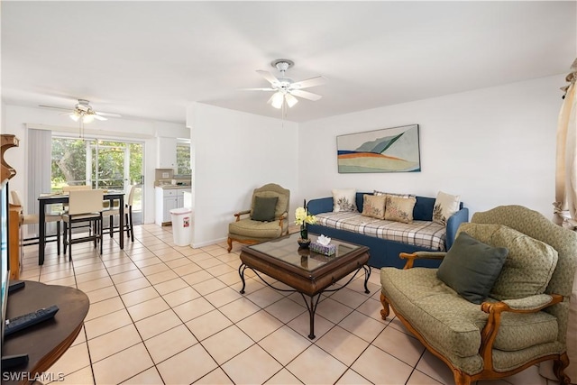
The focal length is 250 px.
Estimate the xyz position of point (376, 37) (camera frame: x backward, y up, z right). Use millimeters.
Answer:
(-2068, 1292, 733)

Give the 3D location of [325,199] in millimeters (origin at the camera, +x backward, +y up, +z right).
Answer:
(-4512, -131, 680)

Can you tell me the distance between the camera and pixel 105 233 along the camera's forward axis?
14.1 feet

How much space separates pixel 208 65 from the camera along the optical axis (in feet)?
8.52

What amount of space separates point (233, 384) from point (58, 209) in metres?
5.32

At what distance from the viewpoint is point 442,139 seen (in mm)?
3701

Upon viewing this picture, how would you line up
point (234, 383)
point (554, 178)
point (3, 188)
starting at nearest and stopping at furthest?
point (3, 188) < point (234, 383) < point (554, 178)

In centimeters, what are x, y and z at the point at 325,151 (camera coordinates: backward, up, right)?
(-518, 87, 78)

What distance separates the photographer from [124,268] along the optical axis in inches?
130

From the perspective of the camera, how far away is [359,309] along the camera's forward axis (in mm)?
2383

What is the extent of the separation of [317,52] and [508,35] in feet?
5.17

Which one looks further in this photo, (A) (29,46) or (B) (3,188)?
(A) (29,46)

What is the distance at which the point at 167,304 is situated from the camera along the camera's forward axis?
245cm

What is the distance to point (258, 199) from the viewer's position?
14.1ft

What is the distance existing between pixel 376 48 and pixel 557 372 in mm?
2690

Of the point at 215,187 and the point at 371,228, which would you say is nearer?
the point at 371,228

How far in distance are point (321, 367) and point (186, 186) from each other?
517 cm

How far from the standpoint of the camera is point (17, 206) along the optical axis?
3.12 m

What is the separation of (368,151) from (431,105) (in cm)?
116

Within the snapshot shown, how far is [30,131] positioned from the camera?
429cm

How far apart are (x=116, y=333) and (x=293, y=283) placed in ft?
4.87

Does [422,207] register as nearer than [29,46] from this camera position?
No

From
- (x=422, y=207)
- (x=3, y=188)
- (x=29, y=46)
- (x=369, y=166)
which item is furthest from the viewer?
(x=369, y=166)
